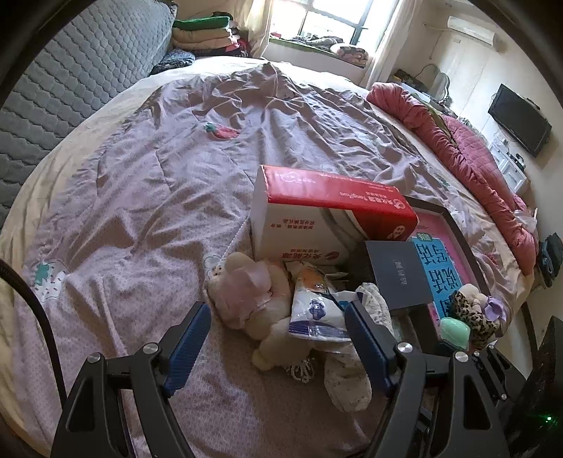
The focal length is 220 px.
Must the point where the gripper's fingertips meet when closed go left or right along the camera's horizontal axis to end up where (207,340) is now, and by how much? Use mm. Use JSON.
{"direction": "left", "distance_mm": 58}

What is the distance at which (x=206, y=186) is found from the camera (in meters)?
0.262

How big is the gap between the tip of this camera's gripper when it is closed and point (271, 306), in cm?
2.9

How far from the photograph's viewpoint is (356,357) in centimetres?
12.7

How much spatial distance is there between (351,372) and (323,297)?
2.36 inches

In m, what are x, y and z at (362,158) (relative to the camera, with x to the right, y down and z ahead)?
(0.184, -0.194, 0.424)

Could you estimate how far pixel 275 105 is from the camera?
1.513 feet

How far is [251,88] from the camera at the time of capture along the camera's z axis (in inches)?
18.07

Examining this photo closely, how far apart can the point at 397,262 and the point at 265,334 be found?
142 mm

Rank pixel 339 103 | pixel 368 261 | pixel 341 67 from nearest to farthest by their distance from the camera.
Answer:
pixel 368 261, pixel 339 103, pixel 341 67

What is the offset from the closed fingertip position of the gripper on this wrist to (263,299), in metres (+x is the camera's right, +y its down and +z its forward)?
(-0.012, 0.005, 0.028)

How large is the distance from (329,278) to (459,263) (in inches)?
11.84

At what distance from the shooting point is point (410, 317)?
22.0 centimetres

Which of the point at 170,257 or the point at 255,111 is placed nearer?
the point at 170,257

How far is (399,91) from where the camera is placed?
2.626ft

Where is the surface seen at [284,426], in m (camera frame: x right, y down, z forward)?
(0.004, 0.144, 0.130)

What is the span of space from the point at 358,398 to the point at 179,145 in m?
0.404

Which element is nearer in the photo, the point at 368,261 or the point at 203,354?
the point at 203,354

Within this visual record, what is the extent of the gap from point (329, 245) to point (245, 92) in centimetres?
48.5

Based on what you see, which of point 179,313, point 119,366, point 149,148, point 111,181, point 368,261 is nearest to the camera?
point 119,366

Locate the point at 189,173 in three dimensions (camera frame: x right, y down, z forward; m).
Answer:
(-0.125, -0.102, 0.271)

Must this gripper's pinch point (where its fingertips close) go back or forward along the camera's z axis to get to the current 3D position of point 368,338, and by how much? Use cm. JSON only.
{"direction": "back", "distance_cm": 5.0}

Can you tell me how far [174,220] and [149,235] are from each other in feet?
0.108

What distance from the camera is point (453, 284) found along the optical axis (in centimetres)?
26.9

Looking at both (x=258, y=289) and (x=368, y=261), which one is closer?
(x=258, y=289)

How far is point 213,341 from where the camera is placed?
0.159m

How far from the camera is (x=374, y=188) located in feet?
0.724
